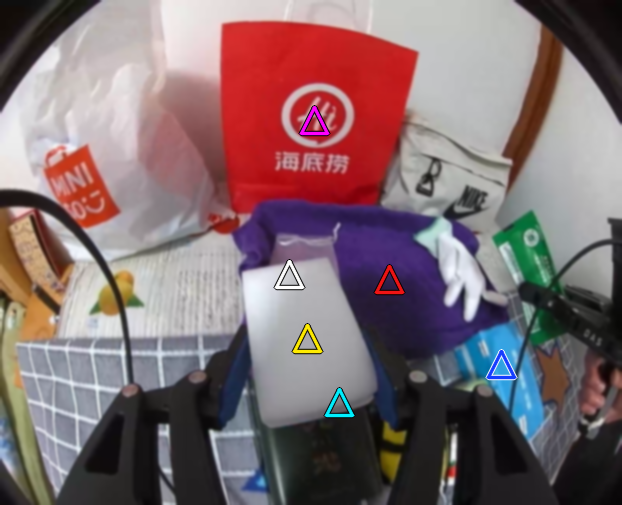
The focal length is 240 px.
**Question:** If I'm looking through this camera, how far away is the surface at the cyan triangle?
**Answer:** 8.3 cm

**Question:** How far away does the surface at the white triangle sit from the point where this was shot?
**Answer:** 11.9 cm

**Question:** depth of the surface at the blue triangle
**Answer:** 18.0 cm

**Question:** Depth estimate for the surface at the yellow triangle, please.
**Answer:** 9.6 cm

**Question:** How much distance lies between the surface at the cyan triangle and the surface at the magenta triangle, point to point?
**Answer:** 27.8 cm

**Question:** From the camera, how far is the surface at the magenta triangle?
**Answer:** 24.1 cm

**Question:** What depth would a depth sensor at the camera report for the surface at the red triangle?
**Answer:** 29.9 cm

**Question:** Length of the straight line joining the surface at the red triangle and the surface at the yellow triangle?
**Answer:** 23.0 cm

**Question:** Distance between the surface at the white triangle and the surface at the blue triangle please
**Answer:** 25.1 cm

